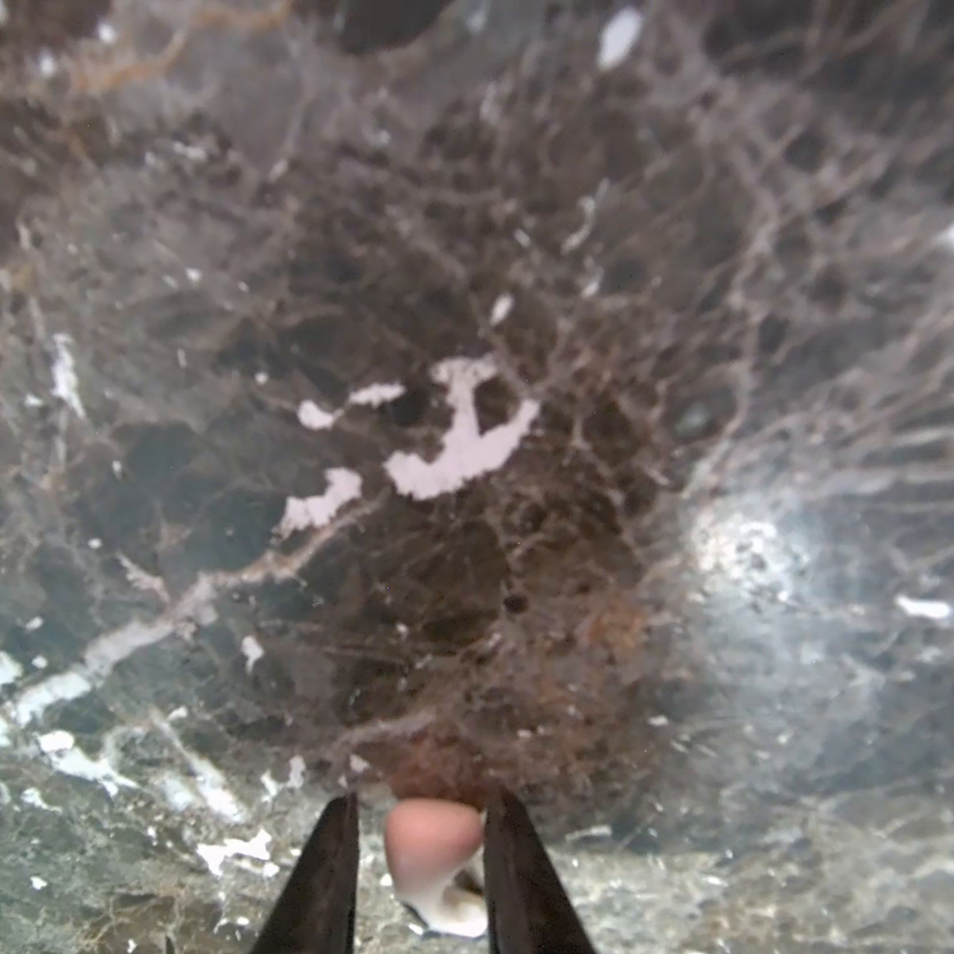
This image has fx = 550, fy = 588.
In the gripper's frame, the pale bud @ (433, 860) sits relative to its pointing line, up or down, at 0.7 cm down.
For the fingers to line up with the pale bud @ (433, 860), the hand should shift 0.4 cm right.
